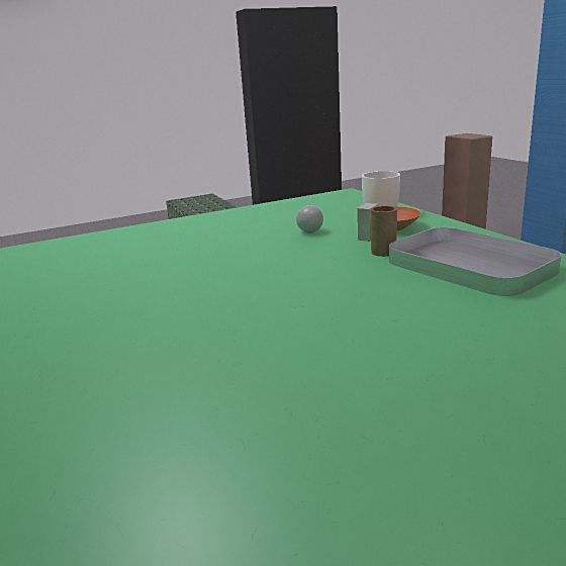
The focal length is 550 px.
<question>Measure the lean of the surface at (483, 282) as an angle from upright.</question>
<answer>Roughly 0 degrees.</answer>
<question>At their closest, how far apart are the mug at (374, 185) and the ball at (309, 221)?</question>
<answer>Roughly 4.9 inches.</answer>
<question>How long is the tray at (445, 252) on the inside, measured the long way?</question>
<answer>Roughly 9.4 inches.</answer>
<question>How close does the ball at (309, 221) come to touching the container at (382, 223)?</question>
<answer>Roughly 5.9 inches.</answer>
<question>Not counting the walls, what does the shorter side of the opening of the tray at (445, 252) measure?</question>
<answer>Roughly 6.4 inches.</answer>
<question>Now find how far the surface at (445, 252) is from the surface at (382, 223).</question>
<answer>Roughly 4.9 inches.</answer>
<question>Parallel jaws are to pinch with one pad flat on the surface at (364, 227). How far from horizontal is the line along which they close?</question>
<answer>Roughly 0 degrees.</answer>
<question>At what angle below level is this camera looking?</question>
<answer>Roughly 22 degrees.</answer>
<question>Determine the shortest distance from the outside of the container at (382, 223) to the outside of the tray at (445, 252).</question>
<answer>Roughly 0.2 inches.</answer>
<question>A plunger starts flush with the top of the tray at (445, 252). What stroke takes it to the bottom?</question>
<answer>Roughly 1.0 inches.</answer>
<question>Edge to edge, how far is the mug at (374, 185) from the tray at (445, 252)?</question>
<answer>Roughly 7.4 inches.</answer>
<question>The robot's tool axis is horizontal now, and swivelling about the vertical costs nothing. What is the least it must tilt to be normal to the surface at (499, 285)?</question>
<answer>Roughly 0 degrees.</answer>
